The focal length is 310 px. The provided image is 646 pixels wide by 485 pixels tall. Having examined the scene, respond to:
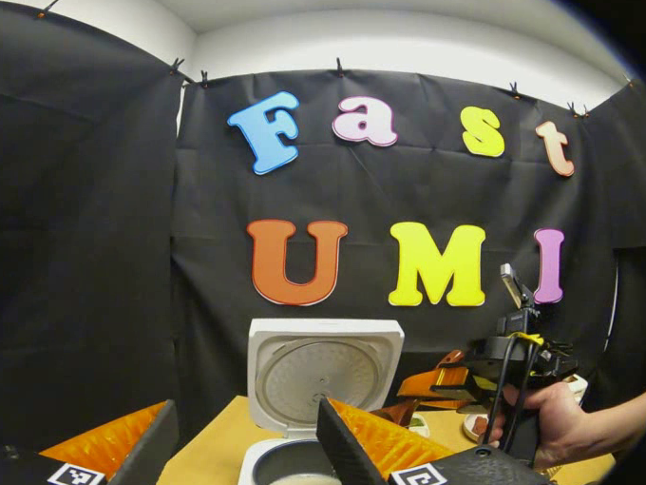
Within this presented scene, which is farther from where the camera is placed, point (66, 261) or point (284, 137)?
point (284, 137)

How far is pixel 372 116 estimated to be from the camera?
980 millimetres

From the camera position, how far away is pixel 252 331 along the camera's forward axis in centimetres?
37.9

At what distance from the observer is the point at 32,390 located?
0.36 meters

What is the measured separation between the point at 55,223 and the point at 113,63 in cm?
60.2

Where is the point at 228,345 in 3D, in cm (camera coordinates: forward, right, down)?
(88.5, -29.6, 37.6)

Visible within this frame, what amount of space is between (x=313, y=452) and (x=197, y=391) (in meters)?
0.66

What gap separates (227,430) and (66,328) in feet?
1.62

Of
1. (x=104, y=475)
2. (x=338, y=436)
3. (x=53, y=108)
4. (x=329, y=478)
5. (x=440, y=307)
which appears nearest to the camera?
(x=104, y=475)

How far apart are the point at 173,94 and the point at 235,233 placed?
65.6cm

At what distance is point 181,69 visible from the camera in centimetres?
96.2

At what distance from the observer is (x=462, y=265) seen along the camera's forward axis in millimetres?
920

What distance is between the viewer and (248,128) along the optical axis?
992 mm

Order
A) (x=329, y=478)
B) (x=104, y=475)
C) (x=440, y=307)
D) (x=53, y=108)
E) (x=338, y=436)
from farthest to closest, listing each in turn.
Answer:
(x=440, y=307)
(x=53, y=108)
(x=329, y=478)
(x=338, y=436)
(x=104, y=475)

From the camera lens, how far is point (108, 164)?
26.08 inches

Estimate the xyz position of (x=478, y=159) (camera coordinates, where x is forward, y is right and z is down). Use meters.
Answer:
(0.947, 0.567, -0.342)

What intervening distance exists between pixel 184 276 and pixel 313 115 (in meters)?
0.77

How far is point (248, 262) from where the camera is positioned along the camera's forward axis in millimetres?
939

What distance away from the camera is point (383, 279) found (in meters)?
0.93

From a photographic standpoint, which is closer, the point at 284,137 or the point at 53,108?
the point at 53,108

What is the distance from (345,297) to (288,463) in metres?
0.60

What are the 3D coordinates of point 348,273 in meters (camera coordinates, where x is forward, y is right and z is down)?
(0.933, 0.079, 0.106)

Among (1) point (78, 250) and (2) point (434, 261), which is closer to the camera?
(1) point (78, 250)
